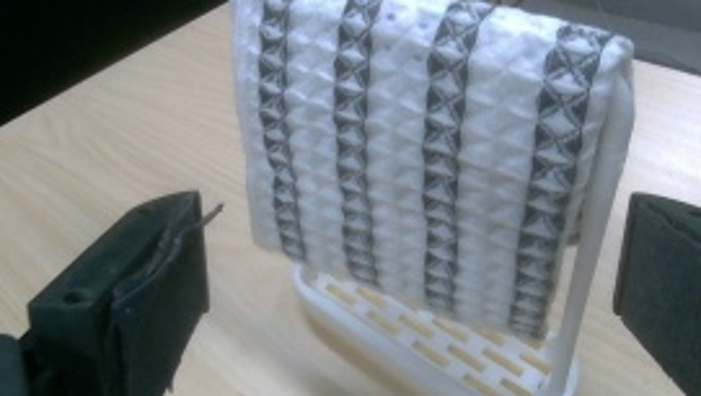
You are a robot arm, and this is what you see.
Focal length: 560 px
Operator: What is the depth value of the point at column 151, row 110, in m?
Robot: 0.52 metres
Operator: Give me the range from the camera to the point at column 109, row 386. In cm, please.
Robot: 7 centimetres
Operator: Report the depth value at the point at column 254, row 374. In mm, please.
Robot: 312 millimetres
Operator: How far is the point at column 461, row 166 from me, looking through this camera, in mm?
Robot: 180 millimetres
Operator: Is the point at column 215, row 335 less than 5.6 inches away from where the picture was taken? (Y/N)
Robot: N
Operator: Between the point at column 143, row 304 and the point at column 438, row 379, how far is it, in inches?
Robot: 9 inches
